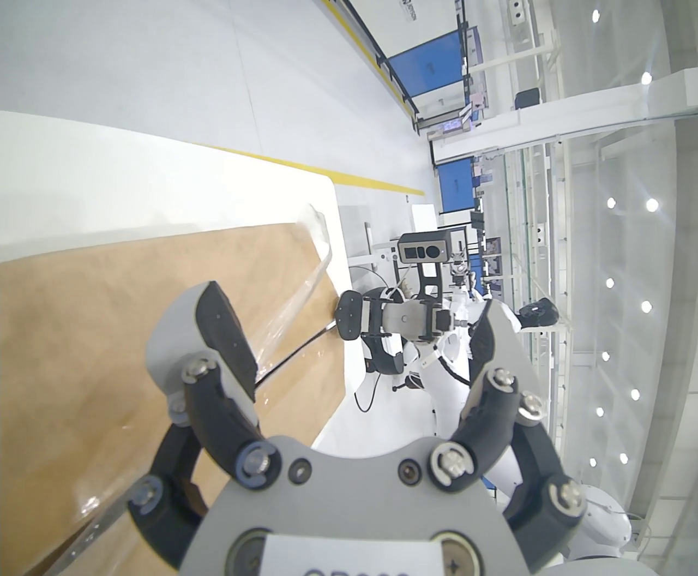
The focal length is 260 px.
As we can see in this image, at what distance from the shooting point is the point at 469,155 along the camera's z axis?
6.677 metres

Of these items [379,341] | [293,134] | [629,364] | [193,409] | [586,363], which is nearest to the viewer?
[193,409]

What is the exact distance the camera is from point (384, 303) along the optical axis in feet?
1.078

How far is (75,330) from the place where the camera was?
0.122 metres

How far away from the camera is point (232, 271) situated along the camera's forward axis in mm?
208

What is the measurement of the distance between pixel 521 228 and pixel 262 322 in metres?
8.192

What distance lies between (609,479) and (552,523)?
9.218 meters

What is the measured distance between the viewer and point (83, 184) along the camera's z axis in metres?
0.241

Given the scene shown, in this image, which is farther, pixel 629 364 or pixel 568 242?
pixel 568 242

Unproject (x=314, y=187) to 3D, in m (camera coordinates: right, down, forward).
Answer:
(-0.097, -0.243, 0.623)

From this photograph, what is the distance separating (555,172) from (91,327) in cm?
834.3

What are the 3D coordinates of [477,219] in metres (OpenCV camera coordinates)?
(2.727, -1.553, 5.762)

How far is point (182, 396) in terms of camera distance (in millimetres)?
72

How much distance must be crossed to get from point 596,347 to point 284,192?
8.236m

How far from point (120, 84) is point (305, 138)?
1167mm

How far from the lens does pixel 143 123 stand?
2.849 ft

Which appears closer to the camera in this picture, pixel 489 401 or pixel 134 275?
pixel 489 401

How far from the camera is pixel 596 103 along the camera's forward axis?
4953 millimetres

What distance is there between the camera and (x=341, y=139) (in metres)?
2.313

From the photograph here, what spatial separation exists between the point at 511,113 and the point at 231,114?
22.994 feet

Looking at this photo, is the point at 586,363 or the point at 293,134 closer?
the point at 293,134

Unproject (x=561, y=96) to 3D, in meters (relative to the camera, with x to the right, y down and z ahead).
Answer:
(4.493, -4.202, 5.241)

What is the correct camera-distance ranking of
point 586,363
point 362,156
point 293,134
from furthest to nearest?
point 586,363 > point 362,156 > point 293,134
